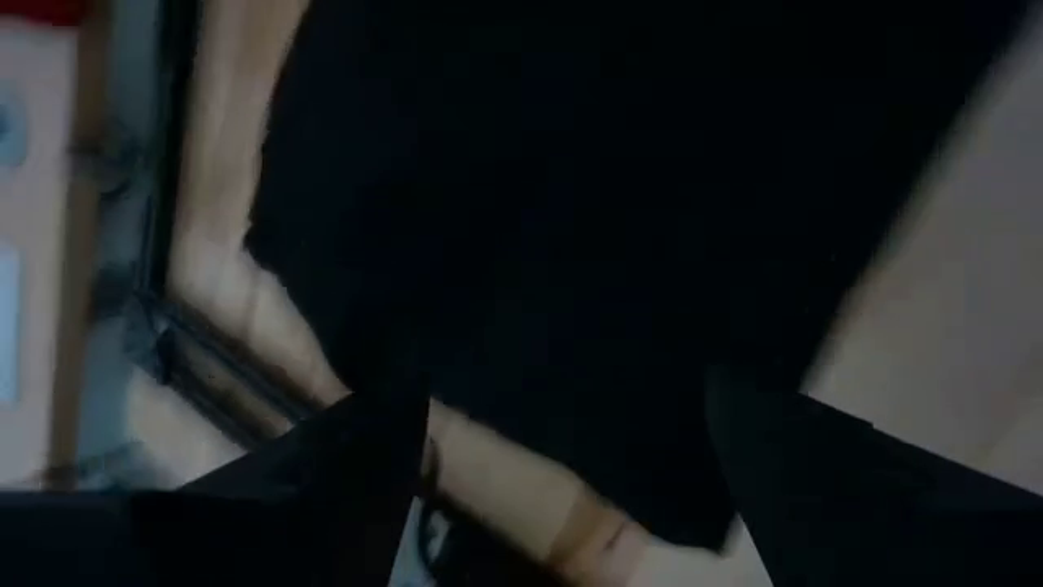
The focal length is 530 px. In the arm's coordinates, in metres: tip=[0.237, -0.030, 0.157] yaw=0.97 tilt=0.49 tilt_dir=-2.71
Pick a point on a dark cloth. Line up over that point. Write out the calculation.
Dark cloth: pixel (584, 188)
Going straight down, the gripper lands at: (682, 310)
Gap right in the picture ≈ -0.046 m
Gap up in the picture ≈ 0.057 m
Picture right, in the arm's axes = (cos(yaw), sin(yaw)) = (cos(0.97), sin(0.97)) = (0.565, 0.825)
Picture up, in the arm's axes = (-sin(yaw), cos(yaw)) = (-0.825, 0.565)
Move = gap right × picture right + gap up × picture up = -0.046 × (0.565, 0.825) + 0.057 × (-0.825, 0.565) = (-0.073, -0.006) m
Goal = tip + move = (0.237, -0.030) + (-0.073, -0.006) = (0.164, -0.036) m
Length of the move = √((-0.073)² + (-0.006)²) = 0.073 m
Already lined up (within 0.02 m)? 0.073 ≥ 0.02, so no
